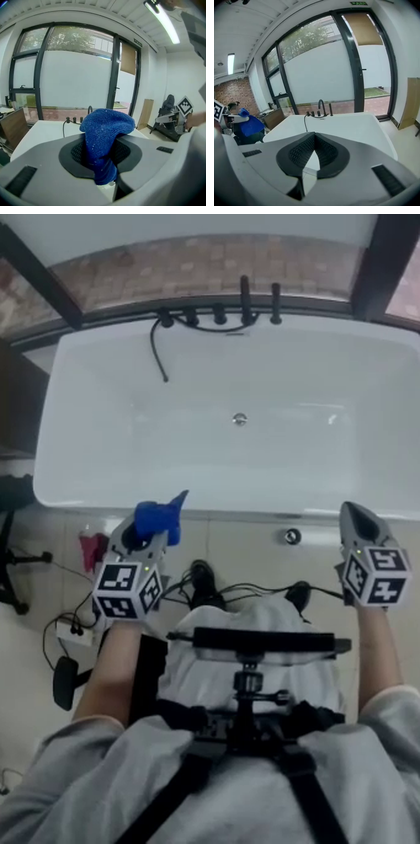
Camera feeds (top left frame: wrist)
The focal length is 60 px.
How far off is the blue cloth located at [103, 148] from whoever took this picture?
approximately 7.2 cm
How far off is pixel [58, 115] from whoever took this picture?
approximately 116.2 cm
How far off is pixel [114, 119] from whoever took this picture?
approximately 8.5 cm
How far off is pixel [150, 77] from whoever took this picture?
approximately 147.1 cm
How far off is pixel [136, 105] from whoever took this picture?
approximately 179.2 cm
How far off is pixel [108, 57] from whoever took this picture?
approximately 122.8 cm
